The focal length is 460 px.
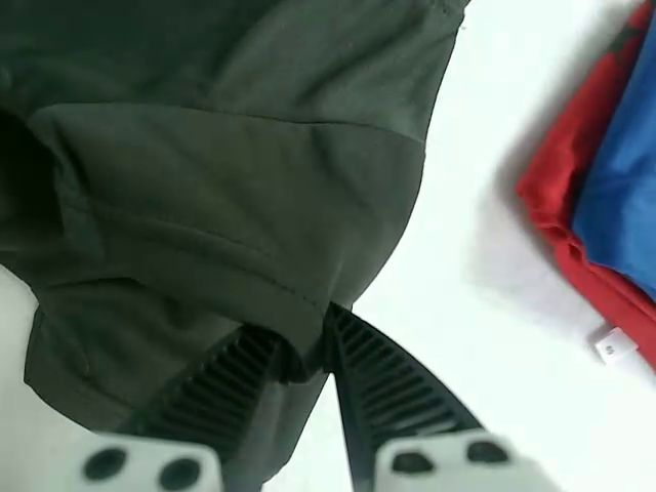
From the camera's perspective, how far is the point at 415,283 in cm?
21.4

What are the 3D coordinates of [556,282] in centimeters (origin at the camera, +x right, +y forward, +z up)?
(10.4, 22.1, -1.7)

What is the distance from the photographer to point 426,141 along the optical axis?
213mm

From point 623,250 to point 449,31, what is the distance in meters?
0.121

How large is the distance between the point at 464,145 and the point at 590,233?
0.068 m

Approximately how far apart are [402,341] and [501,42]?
148mm

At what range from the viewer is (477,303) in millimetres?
217

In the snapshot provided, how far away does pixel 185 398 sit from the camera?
0.298 ft

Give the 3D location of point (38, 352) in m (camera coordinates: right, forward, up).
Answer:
(-0.122, 0.188, -0.043)

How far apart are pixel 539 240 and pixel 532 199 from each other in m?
0.030

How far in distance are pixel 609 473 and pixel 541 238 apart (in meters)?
0.120

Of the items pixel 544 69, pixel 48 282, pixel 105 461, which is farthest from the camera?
pixel 544 69

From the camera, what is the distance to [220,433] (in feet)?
0.273

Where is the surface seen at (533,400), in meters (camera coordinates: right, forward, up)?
(0.092, 0.221, -0.073)

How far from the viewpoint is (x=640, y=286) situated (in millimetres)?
179

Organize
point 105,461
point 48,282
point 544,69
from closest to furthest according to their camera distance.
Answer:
1. point 105,461
2. point 48,282
3. point 544,69

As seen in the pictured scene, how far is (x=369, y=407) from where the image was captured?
9.0 cm

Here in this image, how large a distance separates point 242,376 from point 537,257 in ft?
0.553

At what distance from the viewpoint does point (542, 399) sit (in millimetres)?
221

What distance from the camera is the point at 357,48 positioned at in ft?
0.652

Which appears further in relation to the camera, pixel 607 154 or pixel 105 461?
pixel 607 154
